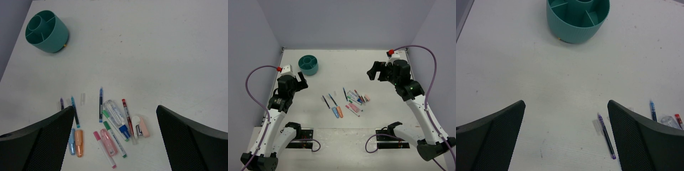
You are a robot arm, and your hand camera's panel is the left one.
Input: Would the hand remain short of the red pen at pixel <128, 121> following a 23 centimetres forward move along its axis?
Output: no
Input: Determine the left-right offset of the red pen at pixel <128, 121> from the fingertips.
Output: right: 3.9 centimetres
